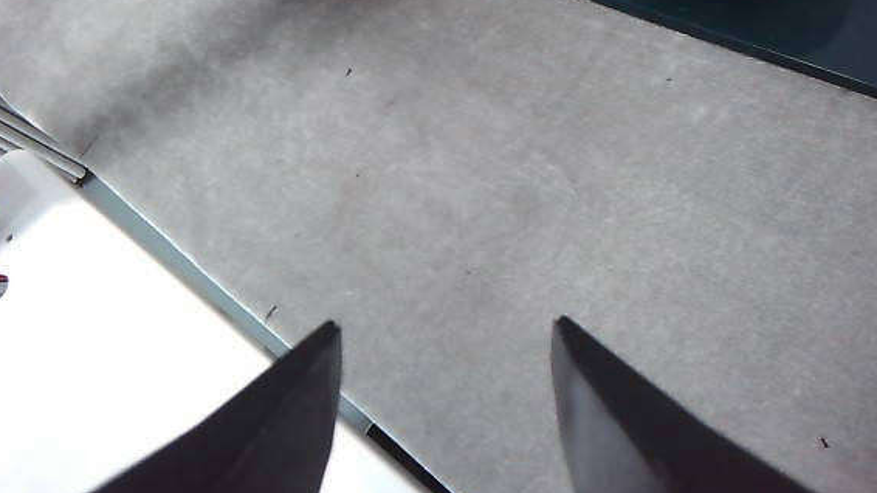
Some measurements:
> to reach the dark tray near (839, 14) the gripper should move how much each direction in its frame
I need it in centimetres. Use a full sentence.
Move 19.0 cm to the right, 2.2 cm up and 23.8 cm forward.
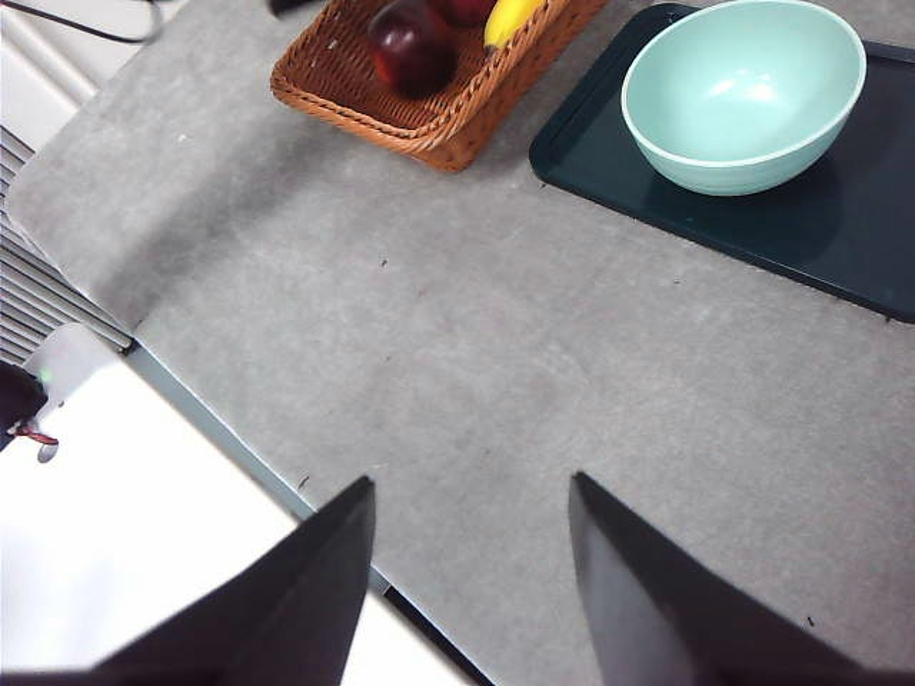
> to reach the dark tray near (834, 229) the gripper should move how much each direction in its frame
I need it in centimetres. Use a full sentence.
Move 19.4 cm to the right, 0.3 cm up and 23.9 cm forward.
